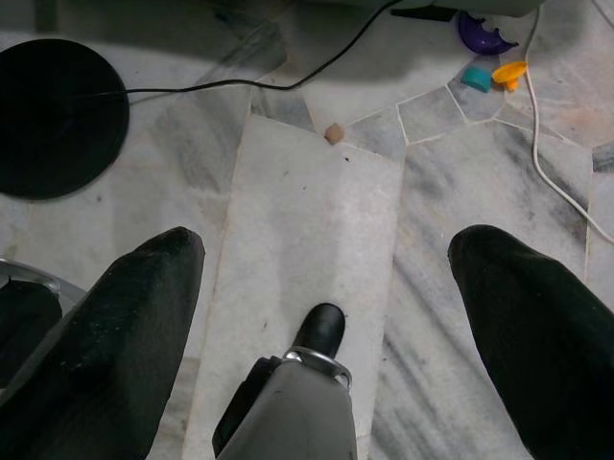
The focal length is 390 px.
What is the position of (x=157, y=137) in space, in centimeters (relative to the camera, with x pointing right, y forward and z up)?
(-26.3, 68.0, 15.7)

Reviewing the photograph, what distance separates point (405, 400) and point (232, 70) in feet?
2.070

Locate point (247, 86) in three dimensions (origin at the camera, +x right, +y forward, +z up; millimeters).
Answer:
(-106, 689, 249)

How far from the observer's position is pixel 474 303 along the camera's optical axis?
8.9cm

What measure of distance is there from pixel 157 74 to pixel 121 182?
207 millimetres

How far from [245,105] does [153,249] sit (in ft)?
2.124

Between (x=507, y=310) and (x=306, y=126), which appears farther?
(x=306, y=126)

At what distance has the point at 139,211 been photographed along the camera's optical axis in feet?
2.176

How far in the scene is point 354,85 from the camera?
0.686 metres

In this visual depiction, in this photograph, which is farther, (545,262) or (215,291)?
(215,291)

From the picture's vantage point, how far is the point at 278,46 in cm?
69.7

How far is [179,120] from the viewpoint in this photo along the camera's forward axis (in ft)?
2.244

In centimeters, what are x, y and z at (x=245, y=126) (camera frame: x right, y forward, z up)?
(-10.9, 68.0, 17.5)

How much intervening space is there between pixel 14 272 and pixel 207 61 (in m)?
0.500

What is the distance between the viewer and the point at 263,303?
25.14 inches

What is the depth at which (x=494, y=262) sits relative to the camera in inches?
3.16

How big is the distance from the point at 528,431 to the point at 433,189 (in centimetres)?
62.5

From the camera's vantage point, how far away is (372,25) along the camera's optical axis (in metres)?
0.699

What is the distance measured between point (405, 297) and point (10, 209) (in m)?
0.691

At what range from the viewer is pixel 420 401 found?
0.617 meters
